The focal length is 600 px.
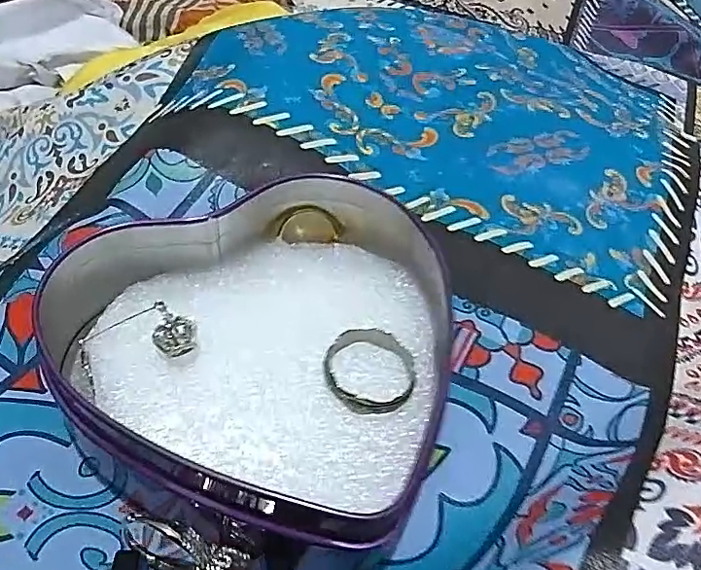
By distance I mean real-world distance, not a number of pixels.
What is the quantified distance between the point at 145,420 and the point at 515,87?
232 millimetres

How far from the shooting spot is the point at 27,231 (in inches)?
8.56

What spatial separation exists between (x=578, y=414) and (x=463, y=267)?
0.06 m

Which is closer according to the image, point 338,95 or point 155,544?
point 155,544

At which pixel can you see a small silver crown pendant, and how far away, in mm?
(175, 338), 135 mm

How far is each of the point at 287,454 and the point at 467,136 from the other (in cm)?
17.0

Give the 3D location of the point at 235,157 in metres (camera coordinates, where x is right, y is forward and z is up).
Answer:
(-0.039, 0.210, 0.046)

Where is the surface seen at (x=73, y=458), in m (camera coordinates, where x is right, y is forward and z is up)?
(-0.068, 0.132, -0.042)

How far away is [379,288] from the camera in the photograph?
0.499 feet

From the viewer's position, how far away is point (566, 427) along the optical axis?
0.15 m

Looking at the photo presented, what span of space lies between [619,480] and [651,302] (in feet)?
0.31

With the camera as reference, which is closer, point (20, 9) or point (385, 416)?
point (385, 416)

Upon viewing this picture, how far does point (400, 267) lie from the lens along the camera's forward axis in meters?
0.15

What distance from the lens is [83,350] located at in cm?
13.4

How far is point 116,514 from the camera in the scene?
12.2 cm

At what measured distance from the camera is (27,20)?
0.71 metres

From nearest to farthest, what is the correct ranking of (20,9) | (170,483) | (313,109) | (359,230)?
(170,483) < (359,230) < (313,109) < (20,9)

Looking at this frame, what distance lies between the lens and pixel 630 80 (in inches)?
14.52

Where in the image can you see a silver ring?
(369, 368)

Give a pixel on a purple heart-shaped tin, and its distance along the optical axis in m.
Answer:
(309, 526), 0.101 m
